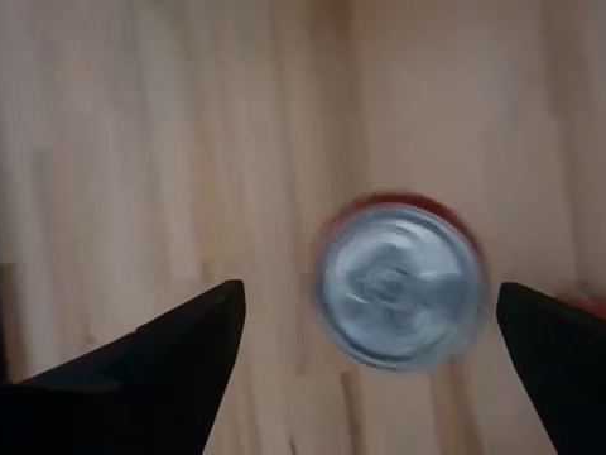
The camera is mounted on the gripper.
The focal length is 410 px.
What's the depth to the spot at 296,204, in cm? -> 26.1 centimeters
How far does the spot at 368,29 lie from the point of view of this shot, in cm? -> 25.1 centimeters
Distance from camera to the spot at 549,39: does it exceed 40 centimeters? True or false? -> False
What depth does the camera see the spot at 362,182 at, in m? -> 0.252 meters
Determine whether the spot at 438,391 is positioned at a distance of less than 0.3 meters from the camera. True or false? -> True
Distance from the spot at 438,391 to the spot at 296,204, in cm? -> 14.5 centimeters
